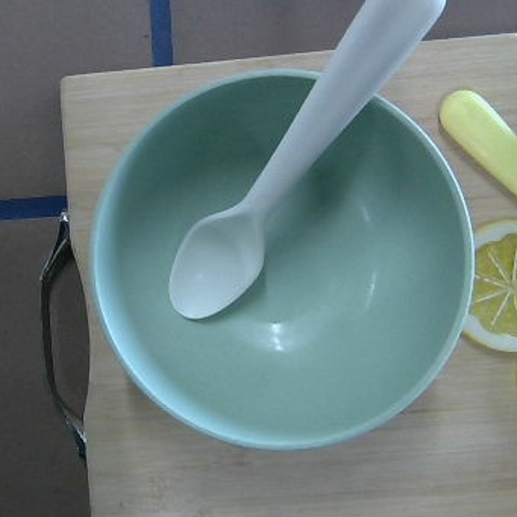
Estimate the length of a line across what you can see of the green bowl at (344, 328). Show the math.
Physical size ≈ 13.4 cm
Edge pixels: (282, 72), (282, 448)
Size in the image = 448 − 72 = 376 px
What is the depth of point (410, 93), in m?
0.322
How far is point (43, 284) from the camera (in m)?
0.342
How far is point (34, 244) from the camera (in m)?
0.344
